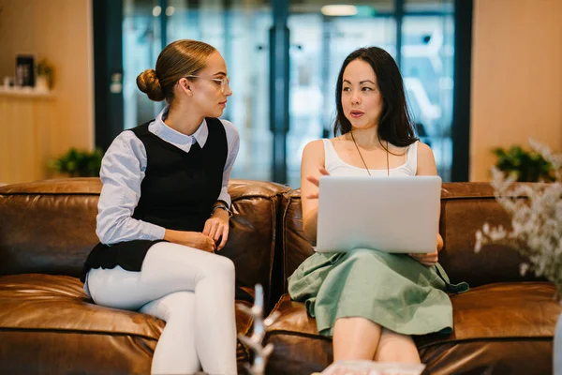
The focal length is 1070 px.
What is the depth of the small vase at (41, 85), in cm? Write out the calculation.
Opposite edges: (42, 75), (42, 92)
Physical size ≈ 11.1 cm
Size in pixels = 92 - 75 = 17 px
Depth = focal length × physical size / size in pixels = 1070 × 11.1 / 17 = 698.6 cm
